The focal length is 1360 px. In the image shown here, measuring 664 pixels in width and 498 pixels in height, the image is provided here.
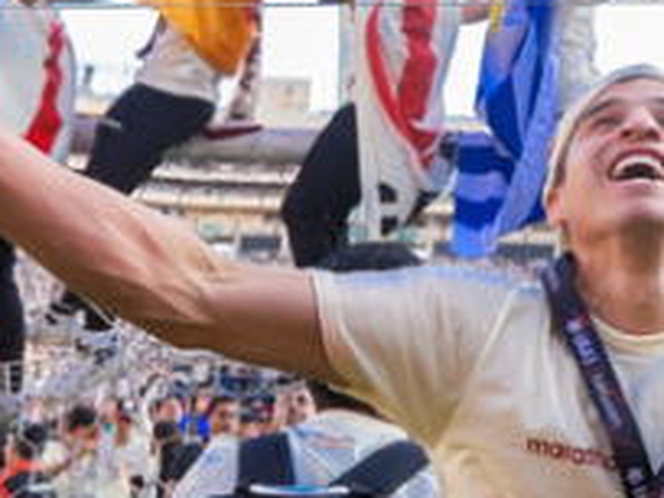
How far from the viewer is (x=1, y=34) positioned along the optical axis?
4879 millimetres

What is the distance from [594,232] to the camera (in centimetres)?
184

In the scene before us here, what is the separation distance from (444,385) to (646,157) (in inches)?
16.9

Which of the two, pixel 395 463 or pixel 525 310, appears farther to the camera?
pixel 395 463

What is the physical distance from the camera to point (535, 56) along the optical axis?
474 cm

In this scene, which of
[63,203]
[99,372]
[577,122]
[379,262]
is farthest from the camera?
[99,372]

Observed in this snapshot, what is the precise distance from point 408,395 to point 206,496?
0.72 meters

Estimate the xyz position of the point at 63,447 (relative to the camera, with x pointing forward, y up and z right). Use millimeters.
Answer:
(7537, -1065, -1420)

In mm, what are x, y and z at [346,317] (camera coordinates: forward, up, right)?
(1725, -86, 20)

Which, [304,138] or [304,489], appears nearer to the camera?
[304,489]

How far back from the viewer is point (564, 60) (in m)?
4.72

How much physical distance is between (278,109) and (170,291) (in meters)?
32.2

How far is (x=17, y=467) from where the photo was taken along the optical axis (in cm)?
685

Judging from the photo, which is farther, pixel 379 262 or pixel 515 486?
pixel 379 262

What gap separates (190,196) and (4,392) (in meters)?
2.34

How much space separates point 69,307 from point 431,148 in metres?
1.46

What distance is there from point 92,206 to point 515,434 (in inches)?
23.3

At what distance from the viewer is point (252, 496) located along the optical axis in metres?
2.14

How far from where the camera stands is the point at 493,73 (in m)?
4.83

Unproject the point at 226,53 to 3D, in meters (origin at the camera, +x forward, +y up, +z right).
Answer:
(4.91, 0.69, -0.37)

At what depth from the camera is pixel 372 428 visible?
8.72 feet

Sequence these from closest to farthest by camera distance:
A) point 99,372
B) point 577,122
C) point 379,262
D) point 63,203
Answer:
point 63,203
point 577,122
point 379,262
point 99,372

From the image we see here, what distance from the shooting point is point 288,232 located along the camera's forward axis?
495cm
